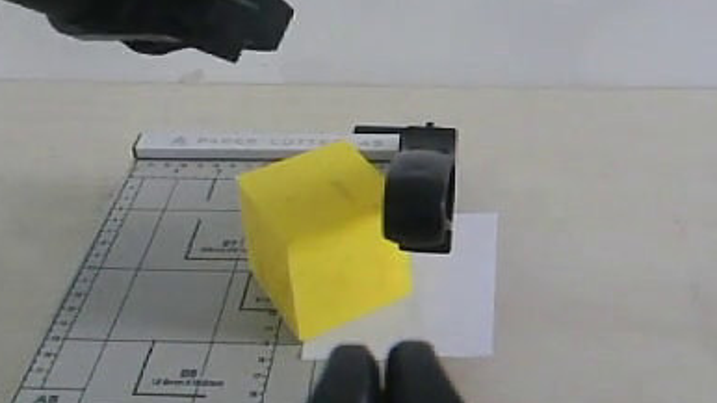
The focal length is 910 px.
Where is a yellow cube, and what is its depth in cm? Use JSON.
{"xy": [325, 266], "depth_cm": 41.3}
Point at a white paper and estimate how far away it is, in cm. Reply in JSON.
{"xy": [446, 314], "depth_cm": 46.5}
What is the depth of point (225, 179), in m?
0.544
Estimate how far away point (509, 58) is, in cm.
68.4
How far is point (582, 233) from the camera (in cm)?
54.9
